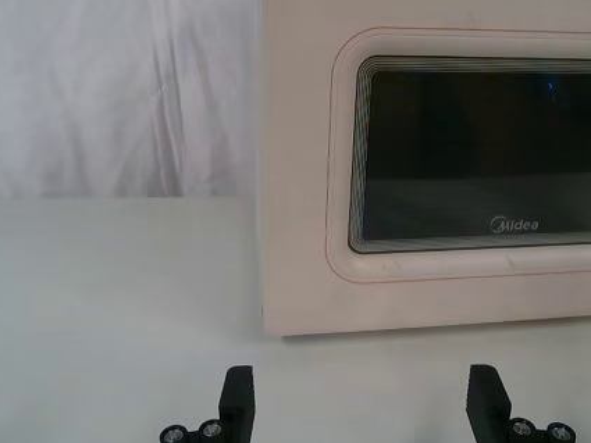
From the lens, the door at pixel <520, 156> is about 34 cm away.
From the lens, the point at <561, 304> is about 38 cm away.
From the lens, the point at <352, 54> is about 29 cm away.
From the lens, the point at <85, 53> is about 63 cm away.
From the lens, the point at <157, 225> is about 57 cm away.
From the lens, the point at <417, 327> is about 38 cm away.
